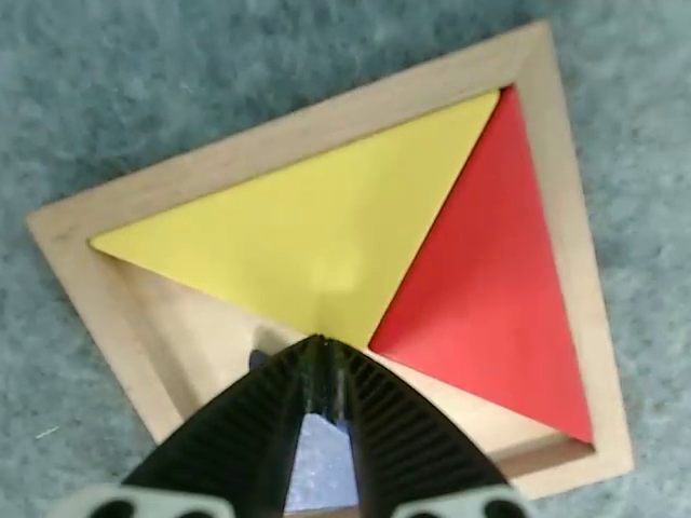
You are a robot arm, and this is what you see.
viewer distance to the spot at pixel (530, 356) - 0.122 metres
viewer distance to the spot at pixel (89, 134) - 0.112 metres
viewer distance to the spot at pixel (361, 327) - 0.118 metres
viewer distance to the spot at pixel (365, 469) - 0.086 metres
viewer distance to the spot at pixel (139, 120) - 0.111 metres
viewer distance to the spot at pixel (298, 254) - 0.112 metres
